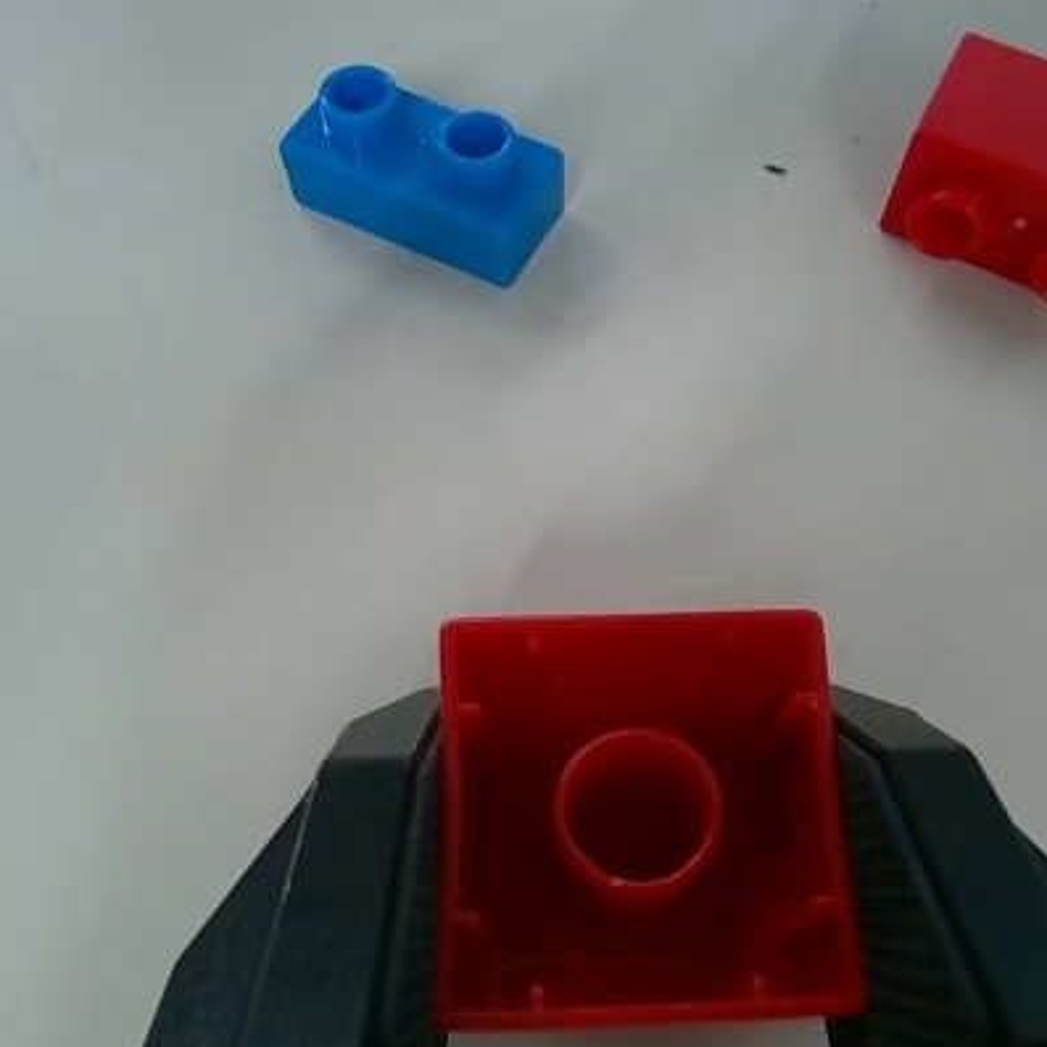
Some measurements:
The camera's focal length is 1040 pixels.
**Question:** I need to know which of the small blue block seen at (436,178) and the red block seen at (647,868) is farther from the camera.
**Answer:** the small blue block

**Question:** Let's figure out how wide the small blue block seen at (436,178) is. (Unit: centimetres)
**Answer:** 1.8 cm

